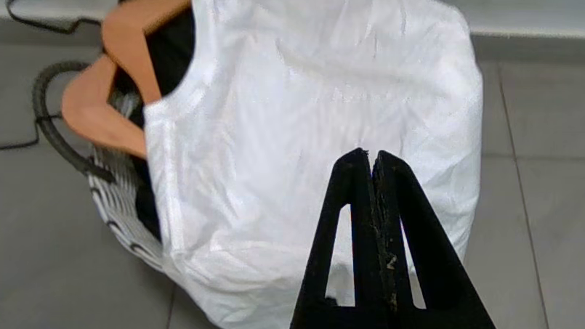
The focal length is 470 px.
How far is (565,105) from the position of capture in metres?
0.882

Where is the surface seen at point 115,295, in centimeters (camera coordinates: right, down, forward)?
(-27.5, 20.6, 75.7)

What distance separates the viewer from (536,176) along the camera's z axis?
2.671 ft

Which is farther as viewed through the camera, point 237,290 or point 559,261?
point 559,261

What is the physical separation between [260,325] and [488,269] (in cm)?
44.5

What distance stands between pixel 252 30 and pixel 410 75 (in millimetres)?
195

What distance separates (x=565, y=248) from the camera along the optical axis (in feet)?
2.460

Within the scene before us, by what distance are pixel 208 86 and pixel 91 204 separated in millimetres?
441

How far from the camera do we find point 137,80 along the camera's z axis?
0.491 metres

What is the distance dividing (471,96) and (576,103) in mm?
613

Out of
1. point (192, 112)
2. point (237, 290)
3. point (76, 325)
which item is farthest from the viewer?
point (76, 325)

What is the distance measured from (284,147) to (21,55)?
2.541 feet

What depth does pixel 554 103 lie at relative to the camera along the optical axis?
34.83 inches

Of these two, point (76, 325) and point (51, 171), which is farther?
point (51, 171)

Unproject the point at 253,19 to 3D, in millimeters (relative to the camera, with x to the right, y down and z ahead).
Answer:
(-42, -166, 549)

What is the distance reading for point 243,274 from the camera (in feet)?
1.365

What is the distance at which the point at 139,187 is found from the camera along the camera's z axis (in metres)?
0.565

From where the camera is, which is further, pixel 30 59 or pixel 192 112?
pixel 30 59

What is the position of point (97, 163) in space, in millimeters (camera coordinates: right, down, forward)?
(-200, 0, 508)

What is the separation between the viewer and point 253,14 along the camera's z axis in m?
0.552

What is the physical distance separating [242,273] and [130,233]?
4.99 inches

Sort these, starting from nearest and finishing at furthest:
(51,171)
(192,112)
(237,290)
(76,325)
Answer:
(237,290) < (192,112) < (76,325) < (51,171)

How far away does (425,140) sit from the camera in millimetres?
426
